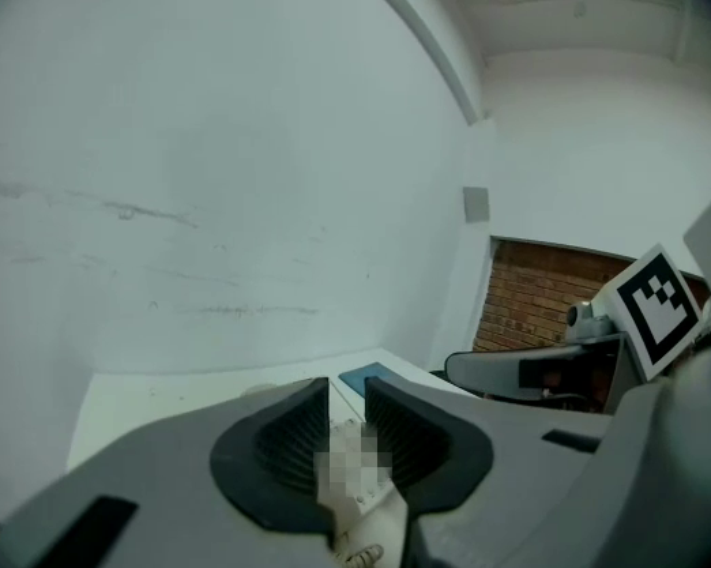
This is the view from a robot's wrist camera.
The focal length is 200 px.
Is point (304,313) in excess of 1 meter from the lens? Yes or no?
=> no
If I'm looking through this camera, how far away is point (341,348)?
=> about 62 centimeters
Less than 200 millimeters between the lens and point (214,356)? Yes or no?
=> no
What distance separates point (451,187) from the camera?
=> about 98 centimeters
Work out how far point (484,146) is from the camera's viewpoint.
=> about 106 centimeters
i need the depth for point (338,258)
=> about 55 centimeters
